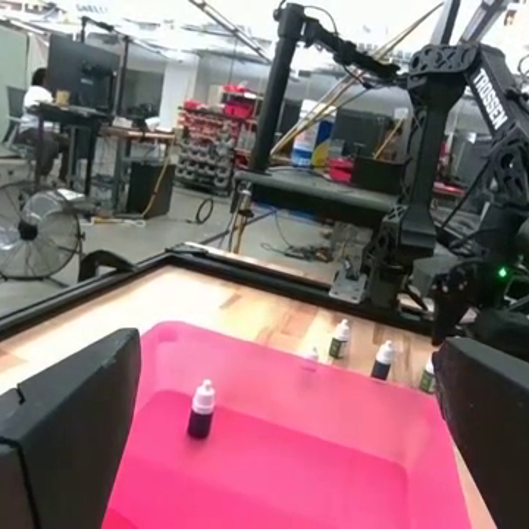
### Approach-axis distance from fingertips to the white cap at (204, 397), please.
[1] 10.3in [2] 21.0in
1

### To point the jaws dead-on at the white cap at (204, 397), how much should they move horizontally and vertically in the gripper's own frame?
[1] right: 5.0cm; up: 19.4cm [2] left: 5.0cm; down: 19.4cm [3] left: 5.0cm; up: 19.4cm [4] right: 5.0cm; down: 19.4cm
2

